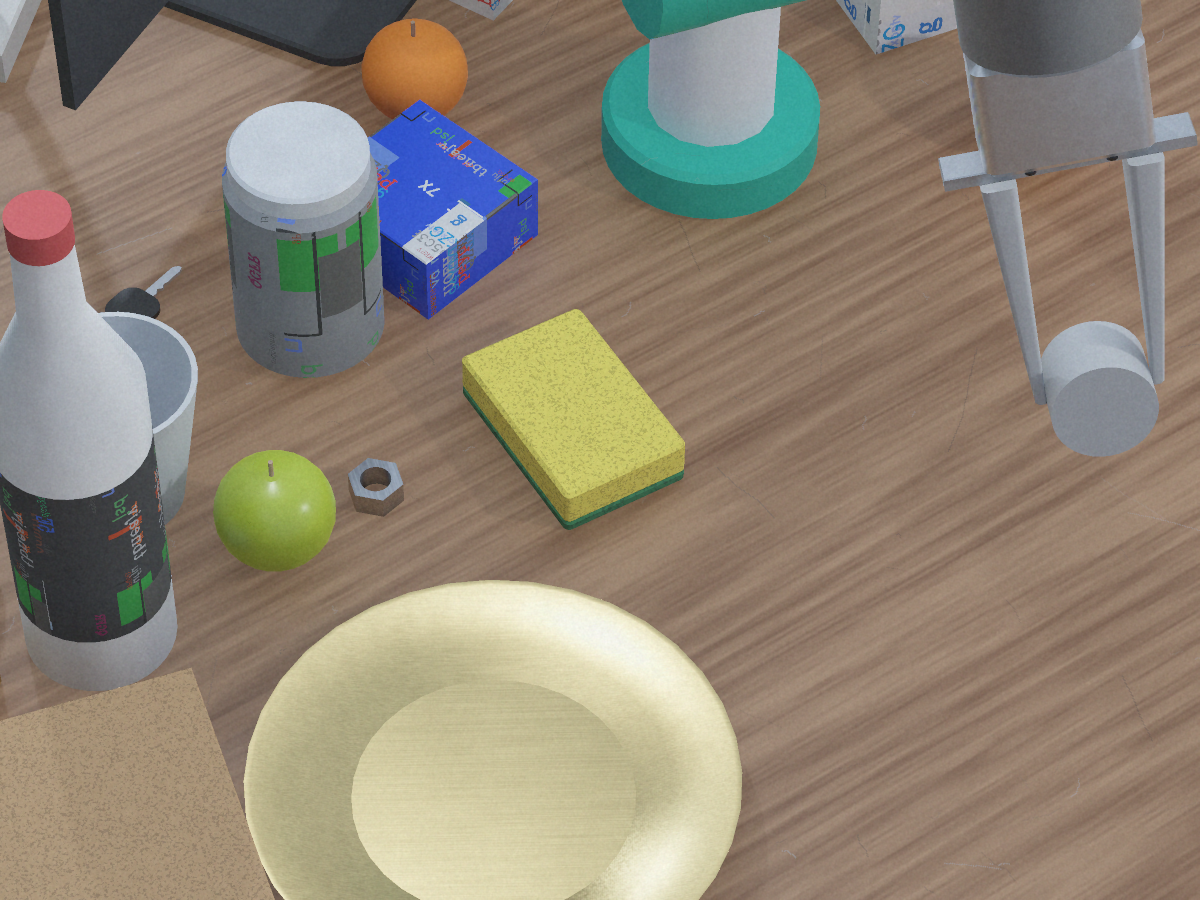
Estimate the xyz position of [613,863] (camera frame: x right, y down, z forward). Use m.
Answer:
(0.006, 0.197, 1.721)

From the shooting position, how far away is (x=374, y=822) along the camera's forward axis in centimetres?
173.5

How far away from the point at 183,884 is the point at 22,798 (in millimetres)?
90

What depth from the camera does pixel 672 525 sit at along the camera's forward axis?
73.20 inches

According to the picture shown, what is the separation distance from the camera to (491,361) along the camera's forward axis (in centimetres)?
189.2

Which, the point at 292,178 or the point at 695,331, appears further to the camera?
the point at 695,331

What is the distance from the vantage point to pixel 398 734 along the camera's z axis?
1768 millimetres

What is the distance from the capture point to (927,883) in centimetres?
172.1

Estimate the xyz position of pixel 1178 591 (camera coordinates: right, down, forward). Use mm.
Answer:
(294, 72, 1836)

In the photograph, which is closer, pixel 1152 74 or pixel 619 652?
pixel 619 652

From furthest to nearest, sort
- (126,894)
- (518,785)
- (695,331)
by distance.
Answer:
(695,331) → (518,785) → (126,894)

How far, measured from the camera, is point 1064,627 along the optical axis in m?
1.820

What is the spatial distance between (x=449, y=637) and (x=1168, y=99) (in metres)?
0.563

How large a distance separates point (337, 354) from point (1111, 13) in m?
0.593

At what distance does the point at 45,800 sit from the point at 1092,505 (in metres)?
0.567

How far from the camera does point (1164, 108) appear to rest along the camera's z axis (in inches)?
81.05

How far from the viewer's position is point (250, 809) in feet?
5.644

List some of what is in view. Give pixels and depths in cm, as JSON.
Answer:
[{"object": "plate", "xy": [493, 755], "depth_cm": 176.1}, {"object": "bottle", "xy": [78, 470], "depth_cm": 165.8}]
